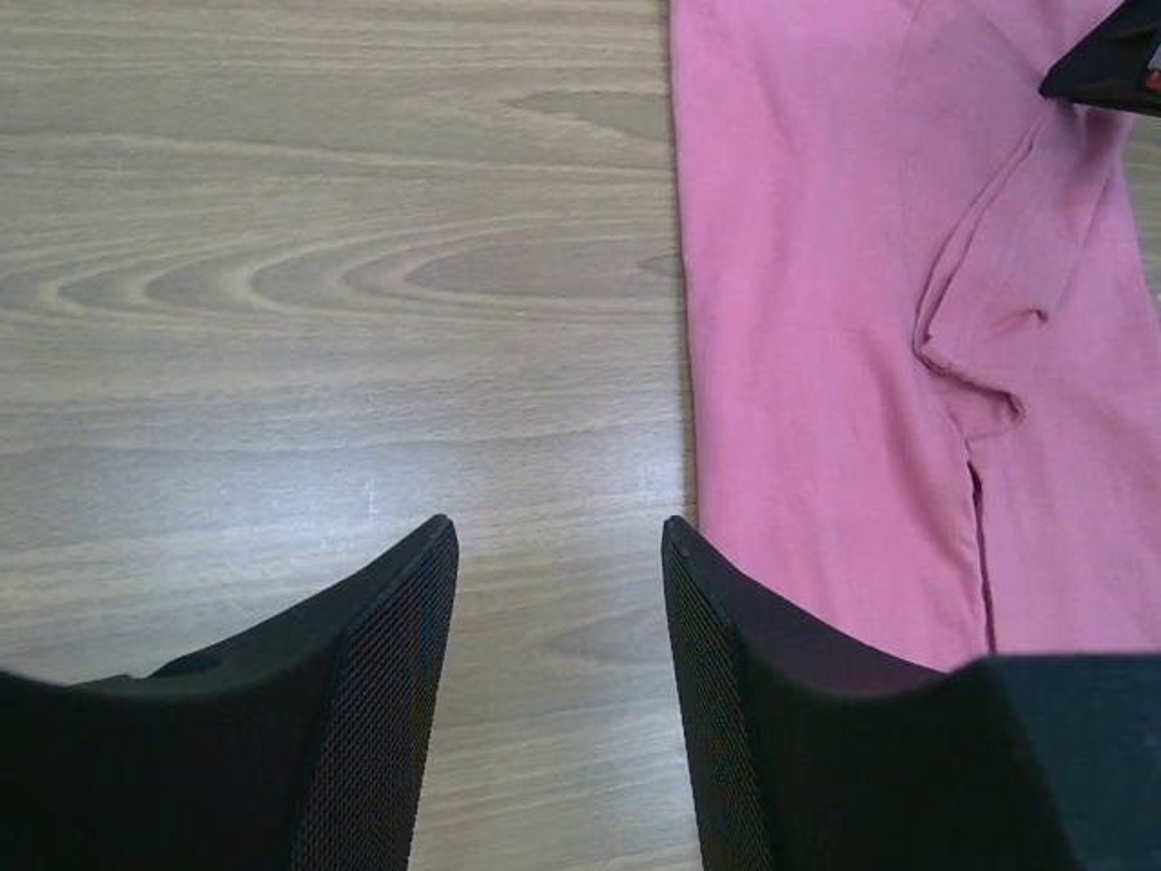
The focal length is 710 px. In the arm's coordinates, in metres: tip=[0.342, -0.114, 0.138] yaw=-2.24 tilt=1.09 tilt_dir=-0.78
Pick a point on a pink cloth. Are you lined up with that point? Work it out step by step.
Pink cloth: at (920, 313)
Where the gripper would land, going straight down: (502, 558)
Gap right in the image ≈ 0.180 m
Gap up in the image ≈ 0.106 m
Image right, in the arm's axes = (cos(yaw), sin(yaw)) = (cos(-2.24), sin(-2.24)) = (-0.620, -0.784)
Image up, in the arm's axes = (-sin(yaw), cos(yaw)) = (0.784, -0.620)
Move = gap right * image right + gap up * image up = 0.180 * (-0.620, -0.784) + 0.106 * (0.784, -0.620) = (-0.028, -0.207) m
Goal = tip + move = (0.342, -0.114) + (-0.028, -0.207) = (0.314, -0.321) m
Length of the move = sqrt((-0.028)^2 + (-0.207)^2) = 0.209 m
Lined up (within 0.02 m)? 0.209 >= 0.02, so no
